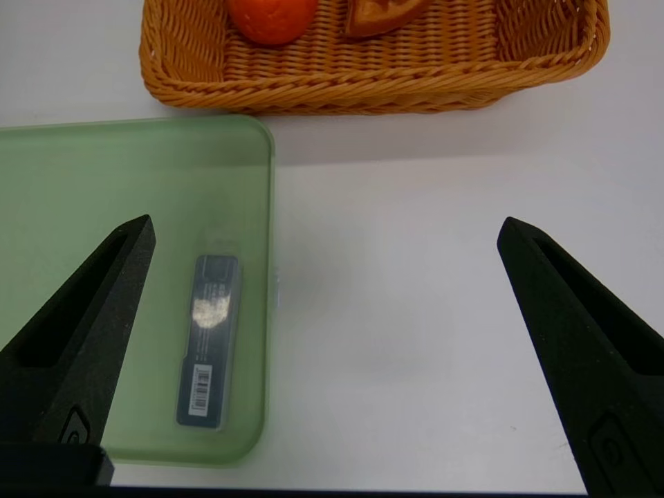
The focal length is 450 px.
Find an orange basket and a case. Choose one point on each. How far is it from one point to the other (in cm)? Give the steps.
Orange basket: pixel (324, 86), depth ≈ 28.4 cm
Case: pixel (210, 339), depth ≈ 32.0 cm
Gap in the image plane ≈ 18.5 cm
Depth gap = 32.0 − 28.4 = 3.6 cm
Distance = √(gap in the image plane² + depth gap²) = √(18.5² + 3.6²) = 18.8 cm
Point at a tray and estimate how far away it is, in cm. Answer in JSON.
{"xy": [12, 227], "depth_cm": 38.0}
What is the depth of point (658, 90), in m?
0.340
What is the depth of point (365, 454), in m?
0.304
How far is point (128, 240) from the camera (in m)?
0.105
